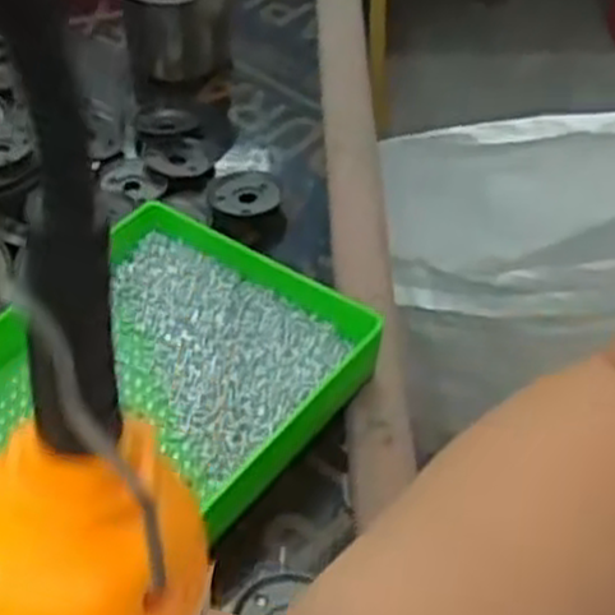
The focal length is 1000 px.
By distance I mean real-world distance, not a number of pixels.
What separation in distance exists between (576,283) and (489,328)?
7.9 centimetres

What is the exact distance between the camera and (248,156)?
59.7 centimetres

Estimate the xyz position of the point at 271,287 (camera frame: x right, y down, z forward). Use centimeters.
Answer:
(-1.8, -1.0, 49.6)

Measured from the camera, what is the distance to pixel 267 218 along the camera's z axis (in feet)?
1.828

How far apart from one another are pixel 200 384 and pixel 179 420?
0.068 ft

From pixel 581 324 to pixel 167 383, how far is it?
0.437 m

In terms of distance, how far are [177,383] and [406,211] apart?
0.477m

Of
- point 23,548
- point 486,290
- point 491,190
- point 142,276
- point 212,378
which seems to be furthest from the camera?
point 491,190

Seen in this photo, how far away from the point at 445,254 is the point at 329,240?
0.360 m

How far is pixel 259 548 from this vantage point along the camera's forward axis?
0.430 m

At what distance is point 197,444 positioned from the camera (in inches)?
17.14

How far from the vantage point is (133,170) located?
59.0 cm

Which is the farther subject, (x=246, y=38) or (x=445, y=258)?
(x=445, y=258)

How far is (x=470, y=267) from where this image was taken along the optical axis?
921 mm

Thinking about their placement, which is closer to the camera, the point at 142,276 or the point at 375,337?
the point at 375,337

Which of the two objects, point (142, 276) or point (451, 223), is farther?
point (451, 223)

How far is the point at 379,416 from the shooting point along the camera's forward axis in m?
0.468

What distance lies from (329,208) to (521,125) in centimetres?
28.9

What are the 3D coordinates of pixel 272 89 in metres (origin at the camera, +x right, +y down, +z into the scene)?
(-0.024, -0.144, 0.666)

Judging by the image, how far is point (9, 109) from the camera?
0.608 meters

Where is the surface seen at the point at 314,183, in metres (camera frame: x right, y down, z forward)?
(0.003, -0.074, 0.601)

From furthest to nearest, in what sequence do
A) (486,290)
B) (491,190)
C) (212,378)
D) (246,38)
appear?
(491,190), (486,290), (246,38), (212,378)

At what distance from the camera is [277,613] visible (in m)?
0.383
